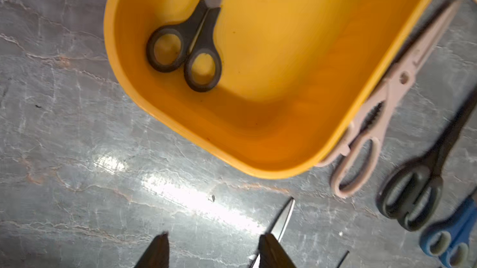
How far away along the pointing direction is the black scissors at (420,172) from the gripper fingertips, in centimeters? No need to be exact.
Roughly 12 centimeters.

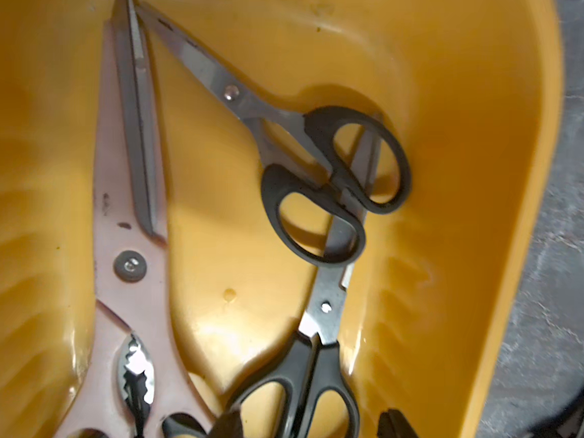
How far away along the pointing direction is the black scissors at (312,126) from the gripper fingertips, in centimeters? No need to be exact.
Roughly 8 centimeters.

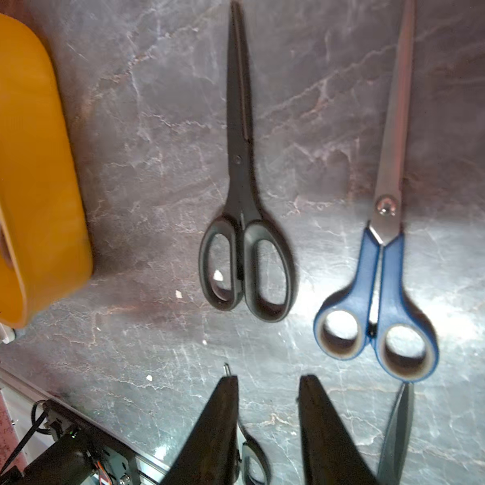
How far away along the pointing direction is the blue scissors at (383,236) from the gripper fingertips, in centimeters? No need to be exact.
Roughly 6 centimeters.

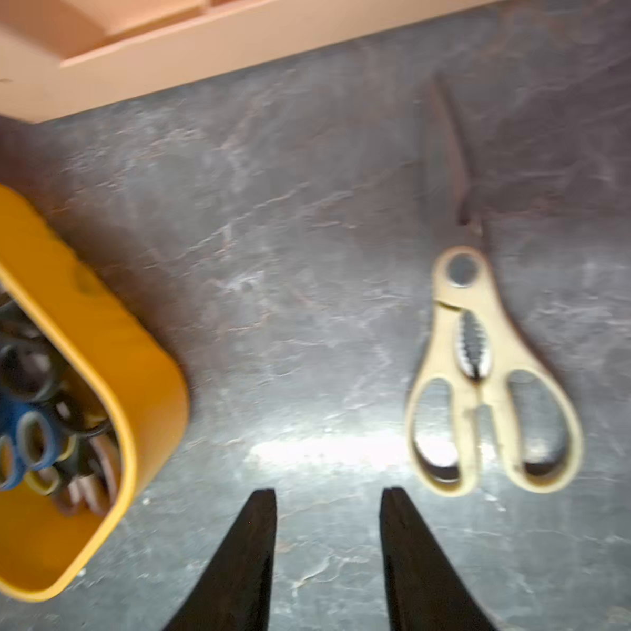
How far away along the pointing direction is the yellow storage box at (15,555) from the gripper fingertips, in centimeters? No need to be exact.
Roughly 7 centimeters.

